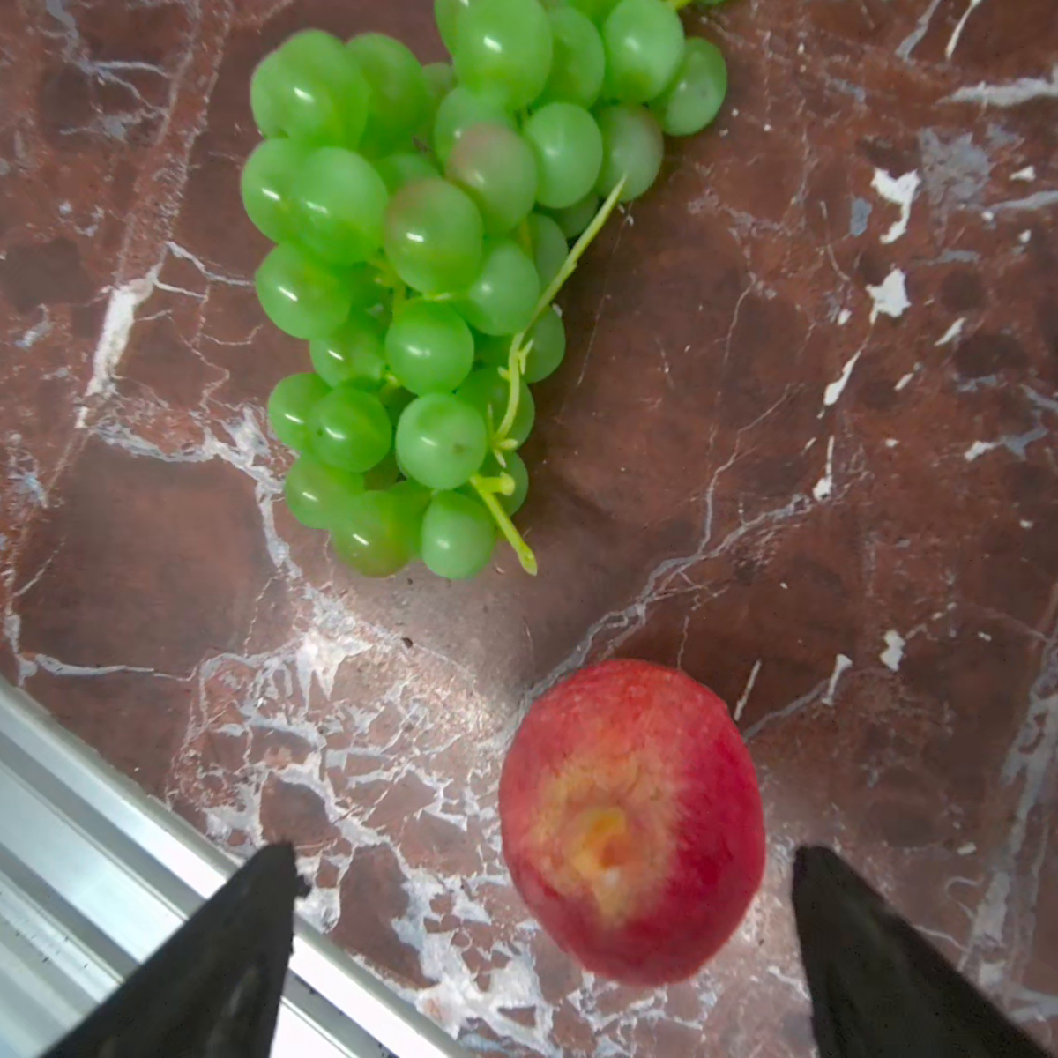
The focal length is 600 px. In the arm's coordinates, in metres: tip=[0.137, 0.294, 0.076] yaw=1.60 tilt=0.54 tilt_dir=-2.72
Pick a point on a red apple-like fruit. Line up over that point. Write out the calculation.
Red apple-like fruit: at (631, 816)
Spot straight below the gripper: (548, 826)
Offset right in the picture ≈ 0.016 m
Offset up in the picture ≈ 0.004 m
Picture right, in the arm's axes = (cos(yaw), sin(yaw)) = (cos(1.60), sin(1.60)) = (-0.029, 1.000)
Picture up, in the arm's axes = (-sin(yaw), cos(yaw)) = (-1.000, -0.029)
Move = offset right × picture right + offset up × picture up = 0.016 × (-0.029, 1.000) + 0.004 × (-1.000, -0.029) = (-0.004, 0.016) m
Target = tip + move = (0.137, 0.294) + (-0.004, 0.016) = (0.133, 0.310) m
Length of the move = √((-0.004)² + 0.016²) = 0.016 m
Lined up already (within 0.02 m)? 0.016 < 0.02, so yes
